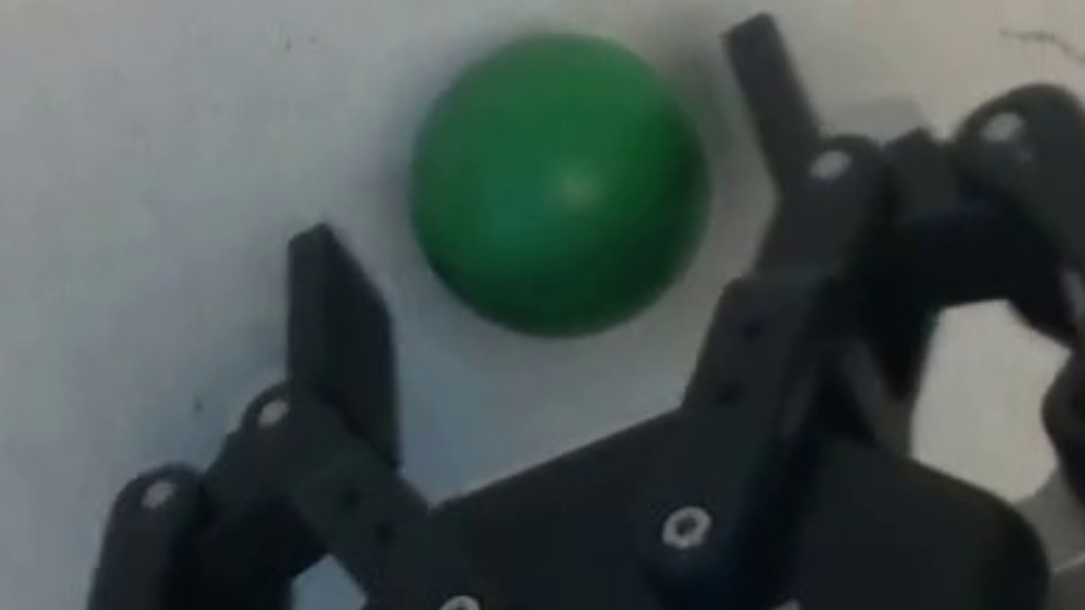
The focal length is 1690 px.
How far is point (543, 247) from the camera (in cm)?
23.4
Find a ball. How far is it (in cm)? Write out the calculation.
Location: (555, 177)
Endpoints: (453, 291), (664, 79)
Size in pixels = sqrt((664 - 453)^2 + (291 - 79)^2) = 299 px
True size: about 4.2 cm
Depth = focal length * true size / size in pixels = 1690 * 4.2 / 299 = 23.7 cm
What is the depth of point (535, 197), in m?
0.232
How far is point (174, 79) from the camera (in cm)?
26.0
